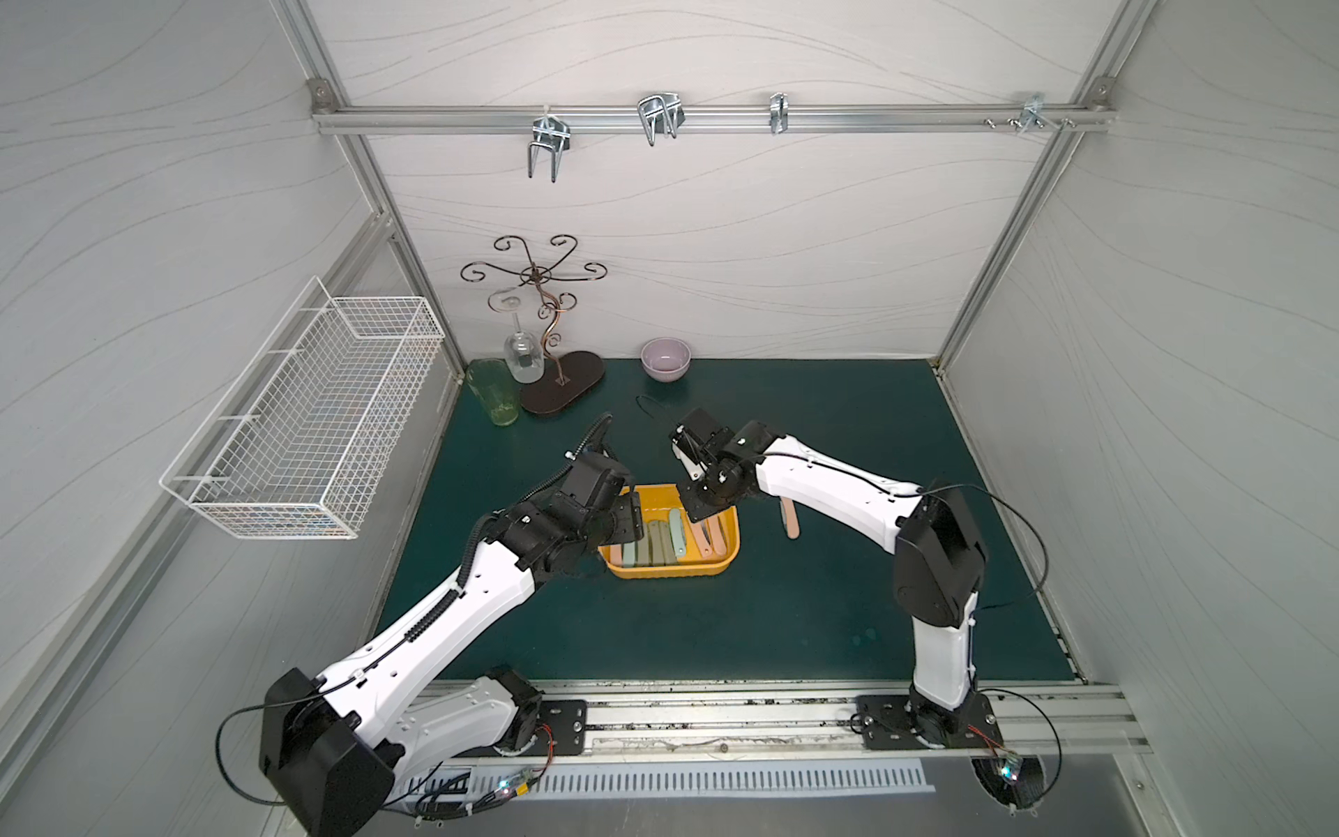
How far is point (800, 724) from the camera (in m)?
0.767
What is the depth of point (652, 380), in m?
1.178
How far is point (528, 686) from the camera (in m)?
0.679
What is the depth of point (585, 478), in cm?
58.5
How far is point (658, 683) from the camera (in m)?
0.816
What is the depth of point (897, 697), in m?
0.777
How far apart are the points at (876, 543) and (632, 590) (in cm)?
49.0
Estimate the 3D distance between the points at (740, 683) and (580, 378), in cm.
71.6
